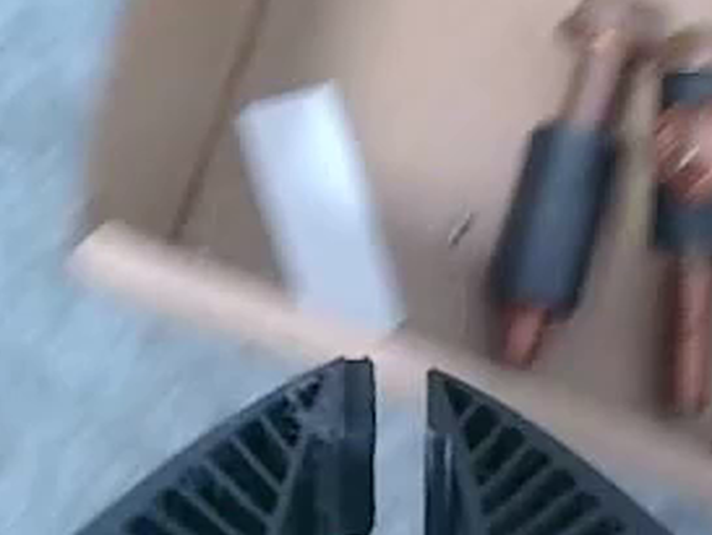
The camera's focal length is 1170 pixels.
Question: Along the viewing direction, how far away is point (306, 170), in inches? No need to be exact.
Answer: 9 in

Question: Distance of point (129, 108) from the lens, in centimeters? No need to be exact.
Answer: 18 cm

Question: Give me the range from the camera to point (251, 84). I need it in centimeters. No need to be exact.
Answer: 23 cm

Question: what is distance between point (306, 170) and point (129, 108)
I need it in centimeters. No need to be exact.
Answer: 6 cm

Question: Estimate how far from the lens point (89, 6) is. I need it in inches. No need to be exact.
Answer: 9 in

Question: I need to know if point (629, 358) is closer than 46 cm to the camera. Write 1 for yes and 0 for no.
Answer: 1

